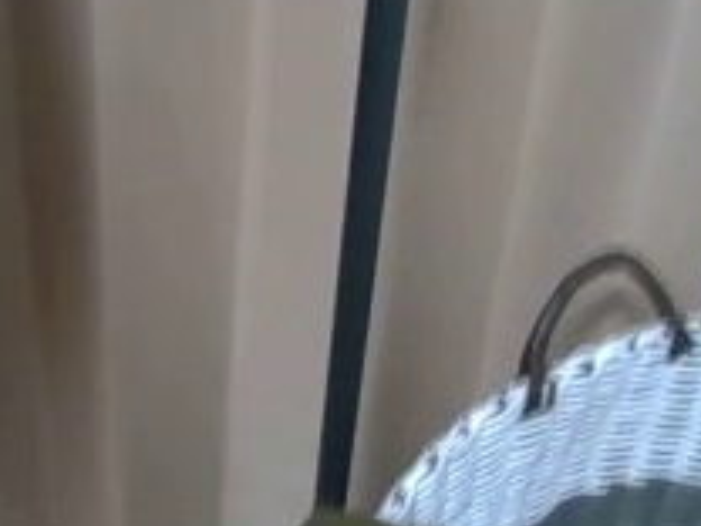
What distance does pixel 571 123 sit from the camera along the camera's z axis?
0.735 metres

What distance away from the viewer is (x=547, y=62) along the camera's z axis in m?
0.709

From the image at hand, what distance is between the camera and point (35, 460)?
3.185 feet

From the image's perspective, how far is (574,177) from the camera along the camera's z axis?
75.7cm

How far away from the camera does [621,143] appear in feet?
2.451

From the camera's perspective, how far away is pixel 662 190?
77.0cm

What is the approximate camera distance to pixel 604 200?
0.770m
